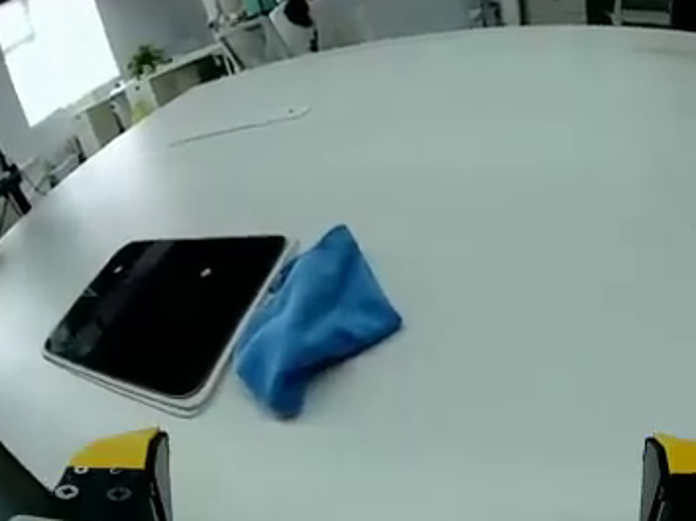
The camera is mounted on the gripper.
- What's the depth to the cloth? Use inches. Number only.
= 9
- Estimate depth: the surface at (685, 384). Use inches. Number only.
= 6
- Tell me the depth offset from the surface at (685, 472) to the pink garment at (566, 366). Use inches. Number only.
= Pink garment not found.
